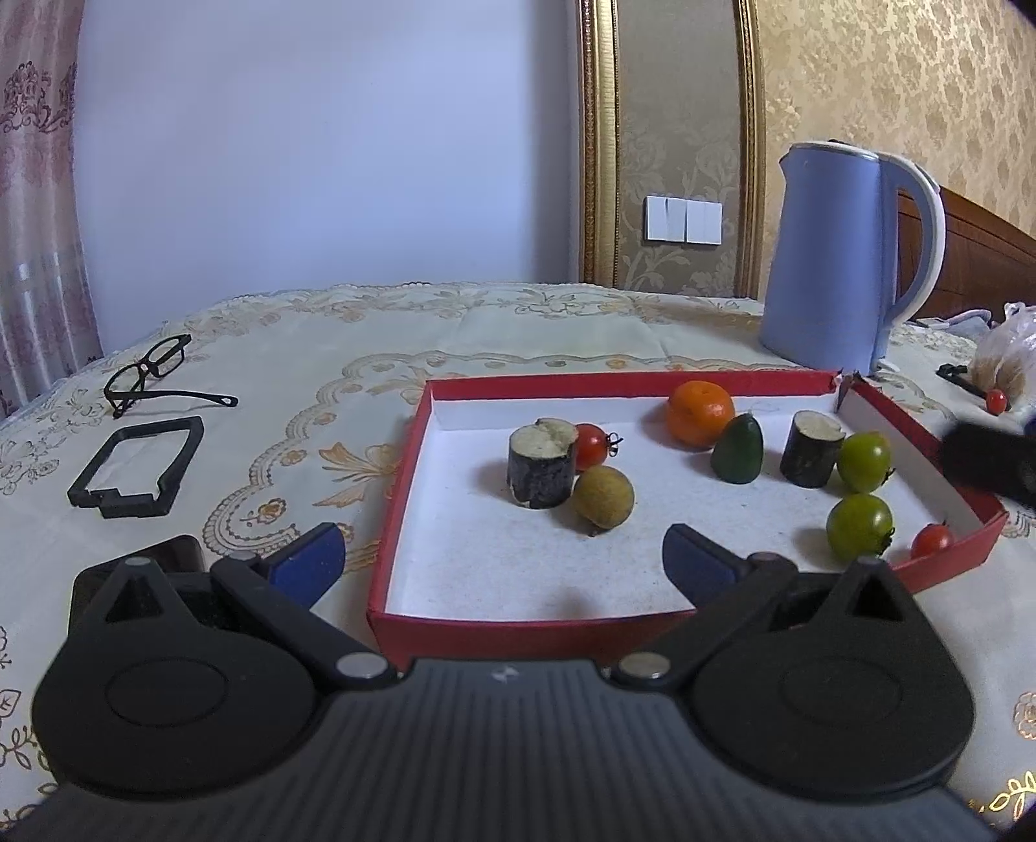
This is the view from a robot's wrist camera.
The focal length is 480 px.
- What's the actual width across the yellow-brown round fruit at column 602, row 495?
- Close to 2.8 cm.
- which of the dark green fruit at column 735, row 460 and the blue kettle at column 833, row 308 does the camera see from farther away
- The blue kettle is farther.
